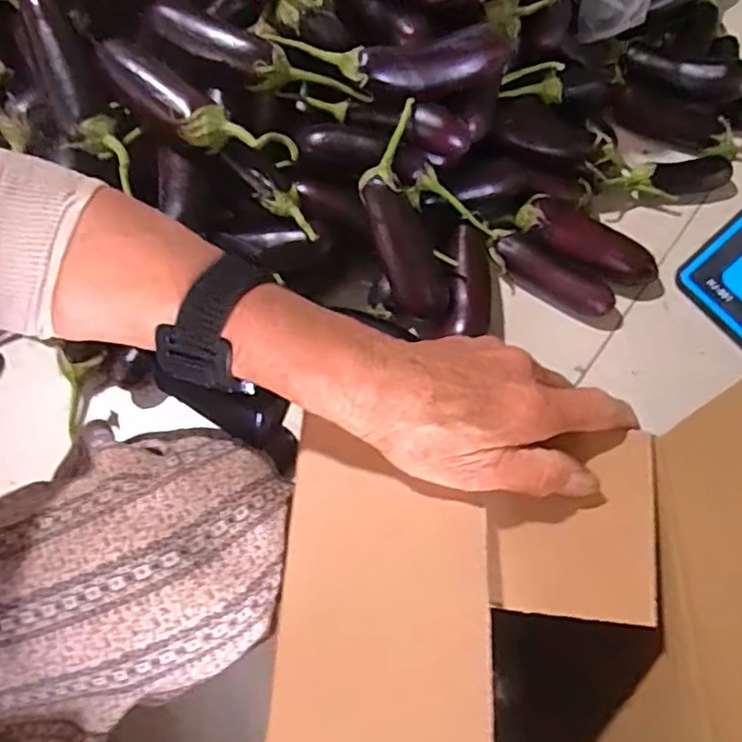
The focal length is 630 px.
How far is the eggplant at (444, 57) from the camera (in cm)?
71.7
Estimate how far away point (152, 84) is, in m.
0.663
